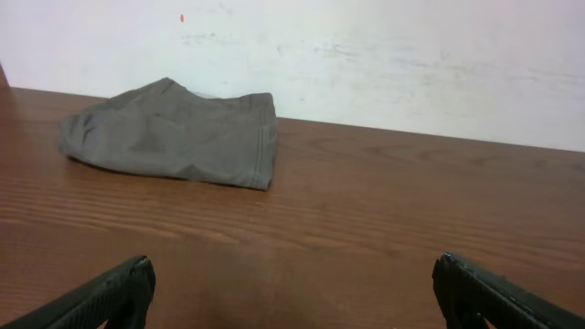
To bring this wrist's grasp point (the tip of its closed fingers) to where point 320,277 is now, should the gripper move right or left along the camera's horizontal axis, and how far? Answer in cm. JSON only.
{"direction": "right", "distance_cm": 2.6}

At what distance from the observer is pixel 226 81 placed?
22.35 inches

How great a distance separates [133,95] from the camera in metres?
0.500

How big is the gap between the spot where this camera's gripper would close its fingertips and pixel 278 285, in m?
0.198

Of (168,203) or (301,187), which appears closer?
(168,203)

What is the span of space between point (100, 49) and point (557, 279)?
0.763 m

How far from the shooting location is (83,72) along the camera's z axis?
560 millimetres

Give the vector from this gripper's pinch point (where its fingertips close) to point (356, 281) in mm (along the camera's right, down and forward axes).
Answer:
(62, 81, 196)

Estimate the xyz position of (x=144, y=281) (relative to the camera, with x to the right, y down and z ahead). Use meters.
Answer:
(-0.046, 0.036, 0.091)

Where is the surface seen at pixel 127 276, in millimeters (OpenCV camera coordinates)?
(-46, 31, 82)

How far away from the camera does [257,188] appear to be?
395 millimetres

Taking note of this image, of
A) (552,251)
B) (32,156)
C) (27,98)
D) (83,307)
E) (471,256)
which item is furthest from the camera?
(27,98)

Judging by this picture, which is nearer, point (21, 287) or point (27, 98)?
point (21, 287)

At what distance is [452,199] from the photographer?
0.437 metres

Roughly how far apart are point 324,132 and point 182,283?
389 millimetres

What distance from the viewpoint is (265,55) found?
1.776 ft

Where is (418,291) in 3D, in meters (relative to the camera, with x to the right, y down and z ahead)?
(0.122, 0.125, 0.291)

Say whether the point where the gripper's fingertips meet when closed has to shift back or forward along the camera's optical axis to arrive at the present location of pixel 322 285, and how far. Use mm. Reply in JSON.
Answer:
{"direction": "forward", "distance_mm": 188}

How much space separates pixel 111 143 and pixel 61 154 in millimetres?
100

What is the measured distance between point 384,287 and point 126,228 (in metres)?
0.272

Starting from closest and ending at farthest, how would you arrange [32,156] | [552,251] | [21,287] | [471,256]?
[21,287] → [471,256] → [552,251] → [32,156]

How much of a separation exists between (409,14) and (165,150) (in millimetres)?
453

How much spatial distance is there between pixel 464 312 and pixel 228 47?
21.53 inches

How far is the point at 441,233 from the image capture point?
0.370 m

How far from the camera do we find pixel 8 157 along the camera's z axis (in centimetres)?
38.7

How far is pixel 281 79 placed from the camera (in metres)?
0.566

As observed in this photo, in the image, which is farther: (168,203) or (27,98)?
(27,98)
